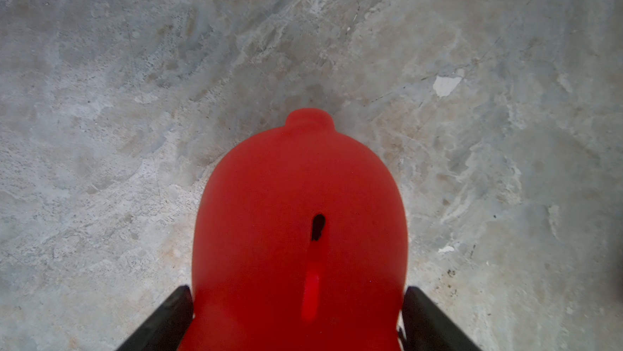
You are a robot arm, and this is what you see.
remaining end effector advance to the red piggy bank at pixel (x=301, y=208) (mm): 10
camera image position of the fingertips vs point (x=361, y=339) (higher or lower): higher
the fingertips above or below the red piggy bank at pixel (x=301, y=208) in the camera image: below
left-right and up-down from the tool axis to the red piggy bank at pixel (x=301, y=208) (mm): 2 right, 32 up
